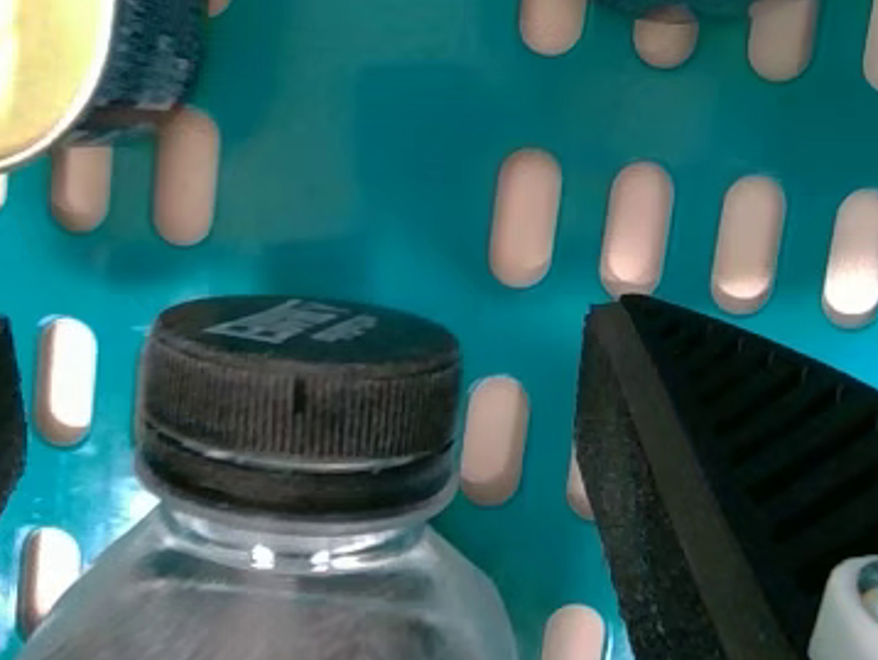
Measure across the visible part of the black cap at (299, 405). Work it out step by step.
Real span ≈ 3.7 cm
Opposite edges: (141, 394), (454, 417)
Span in pixels = √((454 - 141)² + (417 - 394)²) = 314 px
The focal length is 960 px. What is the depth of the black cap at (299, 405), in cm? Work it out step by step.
Depth = focal length · real span / span in pixels = 960 · 3.7 / 314 = 11.3 cm
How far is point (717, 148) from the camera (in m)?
0.15
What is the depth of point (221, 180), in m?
0.16
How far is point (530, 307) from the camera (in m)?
0.16
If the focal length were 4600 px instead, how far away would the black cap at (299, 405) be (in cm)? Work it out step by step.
Depth = focal length · real span / span in pixels = 4600 · 3.7 / 314 = 54.2 cm
